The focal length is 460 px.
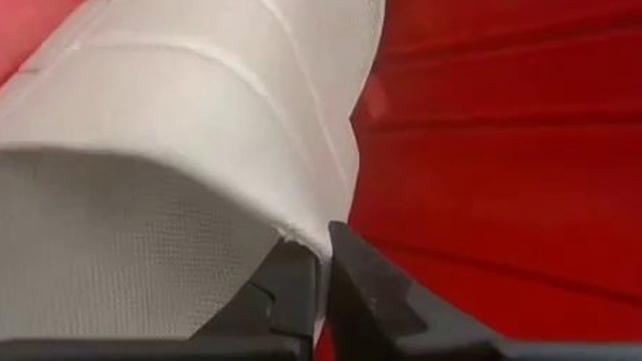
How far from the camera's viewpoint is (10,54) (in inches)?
6.16

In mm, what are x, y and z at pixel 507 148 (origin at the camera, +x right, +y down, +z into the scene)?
(61, -11, 162)

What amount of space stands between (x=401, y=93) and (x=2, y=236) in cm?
14.6

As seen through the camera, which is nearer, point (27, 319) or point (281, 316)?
point (281, 316)

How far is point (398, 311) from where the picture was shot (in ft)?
0.227

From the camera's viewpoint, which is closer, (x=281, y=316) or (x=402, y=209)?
(x=281, y=316)

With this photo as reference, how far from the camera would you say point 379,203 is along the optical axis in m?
0.191

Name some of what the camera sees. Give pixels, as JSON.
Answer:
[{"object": "ribbed strap", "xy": [175, 94]}]

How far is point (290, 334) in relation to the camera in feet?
0.202

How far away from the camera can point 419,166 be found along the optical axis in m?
0.183

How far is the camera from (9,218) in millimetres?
112

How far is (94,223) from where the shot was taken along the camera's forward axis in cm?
12.8

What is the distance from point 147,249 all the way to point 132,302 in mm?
16

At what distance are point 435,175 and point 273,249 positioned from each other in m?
0.100

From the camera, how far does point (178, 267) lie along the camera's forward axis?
0.138 m

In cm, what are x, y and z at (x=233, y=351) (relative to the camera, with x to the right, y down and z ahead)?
(-0.7, 1.3, 3.5)

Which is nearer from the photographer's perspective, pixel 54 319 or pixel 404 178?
pixel 54 319
